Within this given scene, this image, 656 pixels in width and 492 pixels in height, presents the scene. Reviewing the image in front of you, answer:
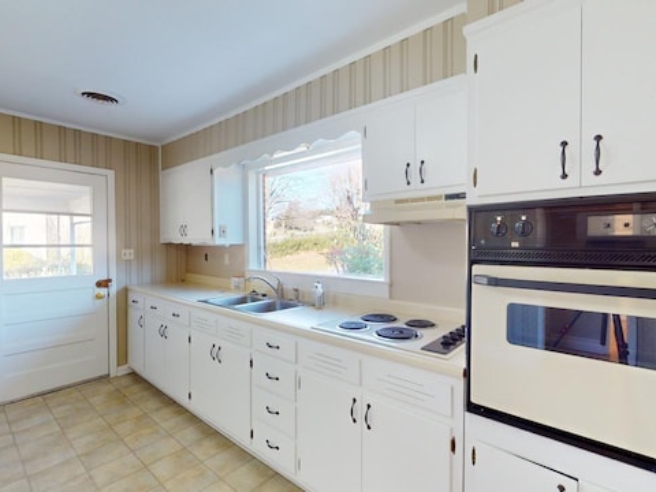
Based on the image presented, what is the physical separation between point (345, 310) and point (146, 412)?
1.92m

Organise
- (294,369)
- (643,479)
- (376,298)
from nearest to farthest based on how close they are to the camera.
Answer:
(643,479)
(294,369)
(376,298)

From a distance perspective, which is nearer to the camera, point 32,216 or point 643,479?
point 643,479

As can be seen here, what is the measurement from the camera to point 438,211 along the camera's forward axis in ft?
5.11

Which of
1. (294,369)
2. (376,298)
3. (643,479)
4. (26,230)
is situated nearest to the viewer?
(643,479)

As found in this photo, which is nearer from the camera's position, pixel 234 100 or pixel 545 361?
pixel 545 361

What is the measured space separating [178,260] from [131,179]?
97 centimetres

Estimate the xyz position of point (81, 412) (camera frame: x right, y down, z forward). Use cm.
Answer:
(-196, 133, 303)

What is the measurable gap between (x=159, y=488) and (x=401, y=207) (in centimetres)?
204

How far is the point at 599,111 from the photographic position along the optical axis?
970mm

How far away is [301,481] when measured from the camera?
6.18ft

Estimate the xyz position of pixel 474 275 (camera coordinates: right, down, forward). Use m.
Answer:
(0.53, 0.11, 1.23)

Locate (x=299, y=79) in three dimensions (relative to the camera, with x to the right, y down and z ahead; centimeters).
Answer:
(-18, -113, 244)

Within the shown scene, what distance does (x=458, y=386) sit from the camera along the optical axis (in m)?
1.27

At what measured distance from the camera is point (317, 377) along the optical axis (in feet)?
5.80

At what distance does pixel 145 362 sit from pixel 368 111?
3.01 meters

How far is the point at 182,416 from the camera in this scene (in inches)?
114

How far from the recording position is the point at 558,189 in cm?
105

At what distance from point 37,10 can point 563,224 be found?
247 centimetres

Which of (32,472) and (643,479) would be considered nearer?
(643,479)

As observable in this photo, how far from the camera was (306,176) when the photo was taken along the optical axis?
2.90 meters

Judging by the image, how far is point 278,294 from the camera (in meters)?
2.89

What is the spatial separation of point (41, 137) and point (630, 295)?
4.31 meters
